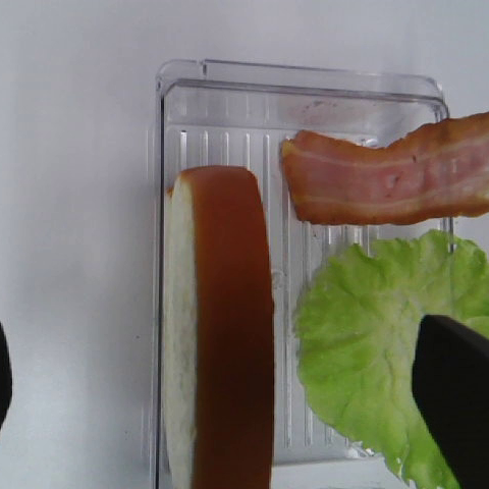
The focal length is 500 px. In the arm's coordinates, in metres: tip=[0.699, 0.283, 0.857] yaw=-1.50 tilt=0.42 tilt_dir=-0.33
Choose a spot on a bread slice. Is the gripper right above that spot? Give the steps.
Bread slice: pixel (219, 327)
Going straight down, the gripper lands at: (211, 354)
Offset right in the image: about 0.001 m
Offset up in the image: about 0.007 m
Image right, in the arm's axes = (cos(yaw), sin(yaw)) = (cos(-1.50), sin(-1.50)) = (0.071, -0.997)
Image up, in the arm's axes = (-sin(yaw), cos(yaw)) = (0.997, 0.071)
Move = offset right * image right + offset up * image up = 0.001 * (0.071, -0.997) + 0.007 * (0.997, 0.071) = (0.007, -0.001) m
Goal = tip + move = (0.699, 0.283) + (0.007, -0.001) = (0.706, 0.282) m
Length of the move = sqrt(0.007^2 + (-0.001)^2) = 0.007 m
Lined up (within 0.02 m)? 0.007 < 0.02, so yes
